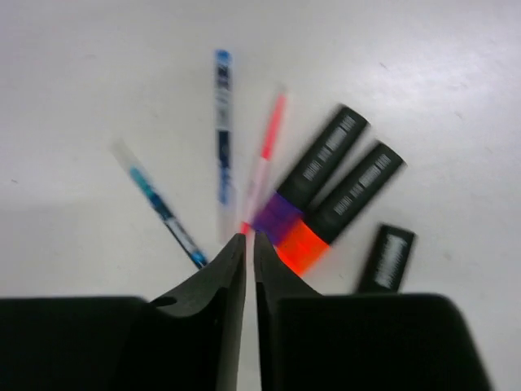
- How far in front of the end effector tip, along its axis, is the thin pink pen at 256,187, in inches? A rough figure will do. Number only.
= 3
